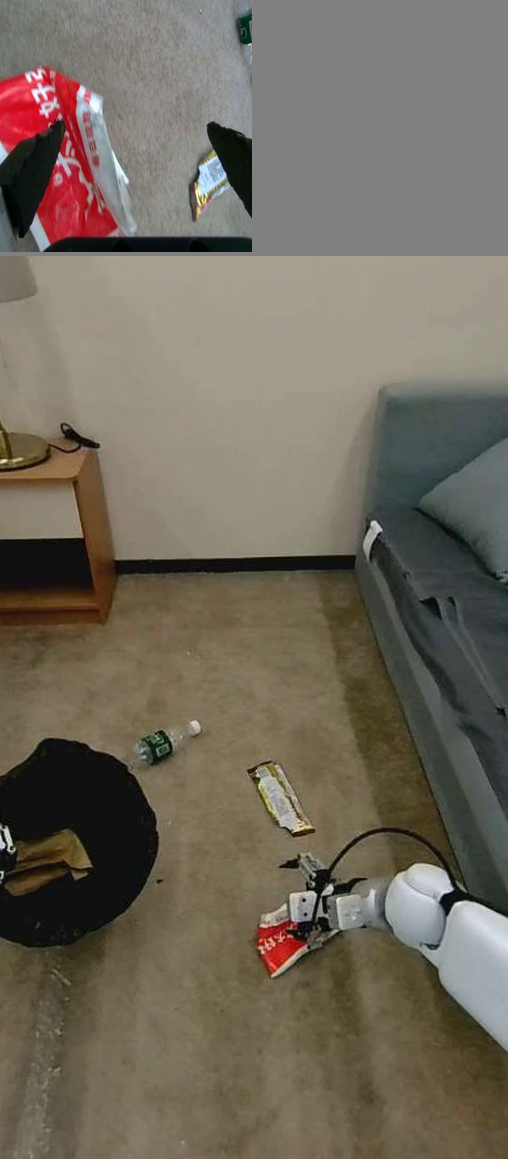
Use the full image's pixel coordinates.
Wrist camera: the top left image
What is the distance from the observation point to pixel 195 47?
1.025ft

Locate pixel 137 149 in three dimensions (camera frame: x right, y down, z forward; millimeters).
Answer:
(14, 22, 215)

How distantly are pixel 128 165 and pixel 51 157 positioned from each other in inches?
4.56

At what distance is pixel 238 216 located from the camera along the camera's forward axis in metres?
0.37

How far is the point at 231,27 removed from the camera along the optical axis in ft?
1.37

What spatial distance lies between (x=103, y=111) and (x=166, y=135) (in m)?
0.10

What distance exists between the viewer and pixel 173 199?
24.9 centimetres

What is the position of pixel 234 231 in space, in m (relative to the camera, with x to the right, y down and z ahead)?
(0.225, 0.166, 0.355)

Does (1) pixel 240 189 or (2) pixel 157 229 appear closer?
(1) pixel 240 189

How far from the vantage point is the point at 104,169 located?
11.8cm

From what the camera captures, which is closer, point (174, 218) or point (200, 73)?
point (174, 218)

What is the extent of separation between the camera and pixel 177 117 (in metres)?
0.27

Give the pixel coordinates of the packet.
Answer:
(18, 101)

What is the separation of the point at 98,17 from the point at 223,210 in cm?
34.0

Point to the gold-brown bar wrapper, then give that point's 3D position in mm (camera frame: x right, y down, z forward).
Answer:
(208, 182), at (140, 72, 289)

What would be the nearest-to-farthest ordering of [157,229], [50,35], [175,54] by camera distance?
1. [50,35]
2. [157,229]
3. [175,54]

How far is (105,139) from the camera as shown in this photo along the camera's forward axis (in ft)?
0.39

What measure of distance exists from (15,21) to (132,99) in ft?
0.44

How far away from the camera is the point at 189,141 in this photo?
0.28 m
